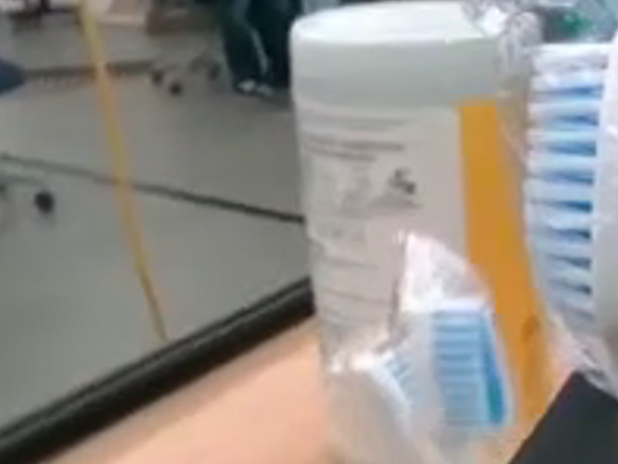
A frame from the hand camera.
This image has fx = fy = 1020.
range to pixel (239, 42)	4.93 m
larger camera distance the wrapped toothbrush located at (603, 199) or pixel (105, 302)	Pixel (105, 302)
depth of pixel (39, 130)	4.84 m
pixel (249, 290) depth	2.95 m
